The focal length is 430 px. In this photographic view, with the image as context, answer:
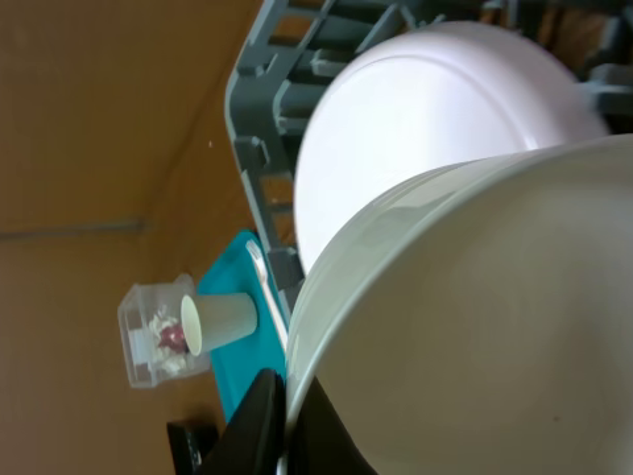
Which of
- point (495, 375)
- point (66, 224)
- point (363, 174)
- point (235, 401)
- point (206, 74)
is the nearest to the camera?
point (495, 375)

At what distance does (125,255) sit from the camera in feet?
3.806

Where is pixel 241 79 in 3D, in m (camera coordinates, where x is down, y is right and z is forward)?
(-0.118, -0.056, 0.317)

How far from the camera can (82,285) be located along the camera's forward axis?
3.570 ft

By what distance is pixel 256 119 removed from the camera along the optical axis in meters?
0.337

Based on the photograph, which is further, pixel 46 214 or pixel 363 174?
pixel 46 214

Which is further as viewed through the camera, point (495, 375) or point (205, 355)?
point (205, 355)

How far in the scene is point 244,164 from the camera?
331 millimetres

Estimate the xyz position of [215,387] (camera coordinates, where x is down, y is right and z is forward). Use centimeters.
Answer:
(27.2, -18.4, 76.7)

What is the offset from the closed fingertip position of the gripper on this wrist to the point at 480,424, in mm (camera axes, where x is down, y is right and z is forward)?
(27, 61, 51)

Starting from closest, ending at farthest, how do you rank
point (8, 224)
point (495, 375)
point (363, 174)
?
point (495, 375) → point (363, 174) → point (8, 224)

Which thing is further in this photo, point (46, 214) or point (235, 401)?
point (46, 214)

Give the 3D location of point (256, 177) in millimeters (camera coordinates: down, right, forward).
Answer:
(-46, -47, 329)

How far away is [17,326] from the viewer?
993 mm

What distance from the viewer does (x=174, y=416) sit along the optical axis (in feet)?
3.538

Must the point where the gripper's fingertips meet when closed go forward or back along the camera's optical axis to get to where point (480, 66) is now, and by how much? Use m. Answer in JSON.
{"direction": "forward", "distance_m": 0.066}

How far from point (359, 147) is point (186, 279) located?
660 mm

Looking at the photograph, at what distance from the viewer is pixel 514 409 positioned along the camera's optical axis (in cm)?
14.5

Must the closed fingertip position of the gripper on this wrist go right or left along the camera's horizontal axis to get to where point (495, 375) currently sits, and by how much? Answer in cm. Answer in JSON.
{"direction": "right", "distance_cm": 6.5}

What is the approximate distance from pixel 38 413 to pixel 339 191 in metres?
1.094

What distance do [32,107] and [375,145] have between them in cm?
53.3

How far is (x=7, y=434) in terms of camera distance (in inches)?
36.70

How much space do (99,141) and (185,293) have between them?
0.303 metres

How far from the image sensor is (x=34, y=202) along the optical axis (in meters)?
0.822

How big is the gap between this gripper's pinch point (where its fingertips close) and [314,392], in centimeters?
1.8

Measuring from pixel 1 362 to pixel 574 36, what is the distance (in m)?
1.214
